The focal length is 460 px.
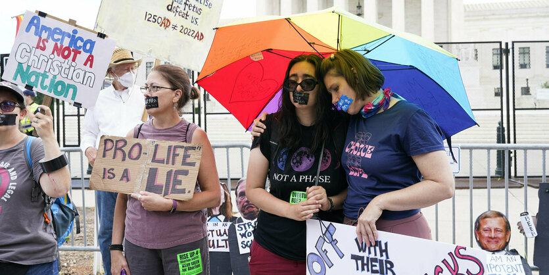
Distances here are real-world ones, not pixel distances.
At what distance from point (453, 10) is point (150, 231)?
46.8 meters

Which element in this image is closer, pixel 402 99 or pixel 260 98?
pixel 402 99

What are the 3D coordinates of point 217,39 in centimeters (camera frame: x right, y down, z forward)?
(-39, -67, 315)

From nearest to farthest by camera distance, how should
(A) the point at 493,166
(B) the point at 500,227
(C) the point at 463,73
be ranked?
(B) the point at 500,227
(A) the point at 493,166
(C) the point at 463,73

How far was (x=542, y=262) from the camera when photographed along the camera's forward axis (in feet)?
14.8

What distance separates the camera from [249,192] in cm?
273

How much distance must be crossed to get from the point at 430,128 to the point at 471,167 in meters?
3.29

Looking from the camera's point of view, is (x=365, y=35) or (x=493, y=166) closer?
(x=365, y=35)

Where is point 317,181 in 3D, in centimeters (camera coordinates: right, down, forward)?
(23, 24, 252)

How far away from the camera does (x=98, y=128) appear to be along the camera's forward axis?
4625mm

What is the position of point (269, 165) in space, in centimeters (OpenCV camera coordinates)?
(-3, 17, 272)

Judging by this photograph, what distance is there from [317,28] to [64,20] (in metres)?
1.53

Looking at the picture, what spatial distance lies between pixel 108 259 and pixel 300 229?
8.59 ft

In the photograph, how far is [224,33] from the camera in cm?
307

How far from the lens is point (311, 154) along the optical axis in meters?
2.57

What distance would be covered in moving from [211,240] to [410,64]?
2.97 meters

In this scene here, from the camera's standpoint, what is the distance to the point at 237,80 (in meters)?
3.22

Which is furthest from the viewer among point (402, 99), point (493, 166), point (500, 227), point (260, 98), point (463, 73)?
point (463, 73)

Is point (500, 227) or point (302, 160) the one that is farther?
point (500, 227)

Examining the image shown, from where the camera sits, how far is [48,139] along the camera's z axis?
2477 millimetres

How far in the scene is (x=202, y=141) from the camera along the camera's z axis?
9.41 feet

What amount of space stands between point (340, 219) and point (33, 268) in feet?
5.81

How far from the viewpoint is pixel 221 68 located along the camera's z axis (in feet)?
10.5
